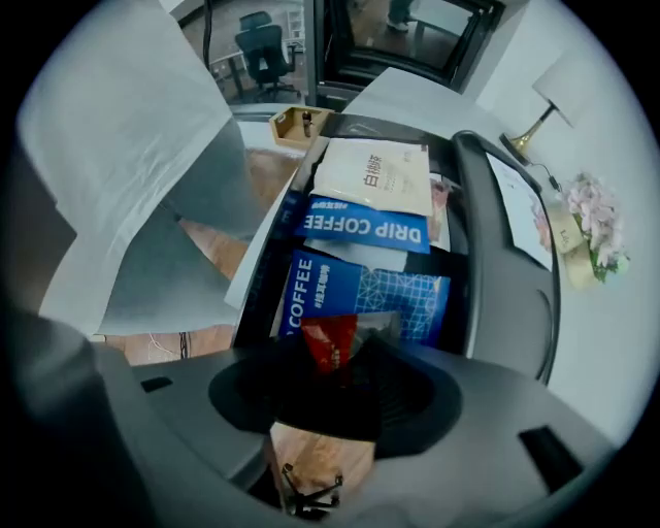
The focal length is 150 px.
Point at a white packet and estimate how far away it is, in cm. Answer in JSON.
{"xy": [371, 176], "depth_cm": 11.7}
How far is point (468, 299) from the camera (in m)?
0.071
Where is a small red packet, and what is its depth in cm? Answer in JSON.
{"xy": [330, 339], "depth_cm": 8.4}
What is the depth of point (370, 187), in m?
0.114
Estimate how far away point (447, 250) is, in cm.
11.7
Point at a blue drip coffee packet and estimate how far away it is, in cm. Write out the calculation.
Pixel: (366, 226)
Edge pixels: (304, 216), (428, 232)
Size in the image = √((428 - 304)² + (232 - 216)²) = 125 px
Real size ≈ 9.5 cm
Distance = focal length × real size / size in the image = 150 × 9.5 / 125 = 11.4 cm
